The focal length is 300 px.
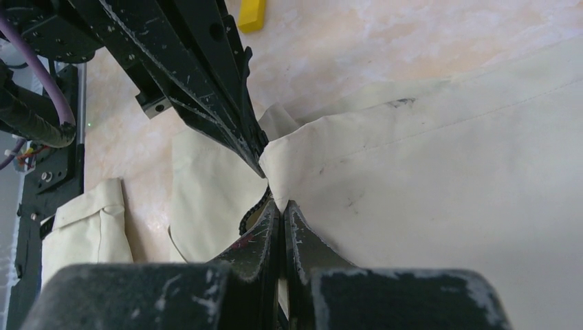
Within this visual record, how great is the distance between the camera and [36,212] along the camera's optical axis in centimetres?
39.0

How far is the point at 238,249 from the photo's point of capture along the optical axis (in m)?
0.086

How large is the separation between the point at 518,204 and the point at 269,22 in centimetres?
27.8

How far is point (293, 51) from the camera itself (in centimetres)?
29.3

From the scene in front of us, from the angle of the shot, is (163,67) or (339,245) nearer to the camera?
(163,67)

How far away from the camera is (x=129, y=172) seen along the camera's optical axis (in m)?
0.347

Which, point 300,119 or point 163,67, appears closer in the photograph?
point 163,67

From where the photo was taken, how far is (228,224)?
253mm

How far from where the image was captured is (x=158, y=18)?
0.453ft

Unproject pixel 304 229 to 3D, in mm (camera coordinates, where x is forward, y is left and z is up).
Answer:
(105, -4, -22)

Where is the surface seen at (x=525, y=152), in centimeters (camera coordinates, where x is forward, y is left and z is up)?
(17.5, -13.9, 0.8)

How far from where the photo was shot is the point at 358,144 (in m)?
0.219

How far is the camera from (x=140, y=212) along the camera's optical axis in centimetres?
31.9

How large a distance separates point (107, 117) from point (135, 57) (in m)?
0.285

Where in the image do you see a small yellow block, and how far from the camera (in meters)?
[252, 14], 0.313 meters

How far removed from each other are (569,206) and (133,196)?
14.62 inches

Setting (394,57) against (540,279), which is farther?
(394,57)

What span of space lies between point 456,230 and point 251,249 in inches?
5.83
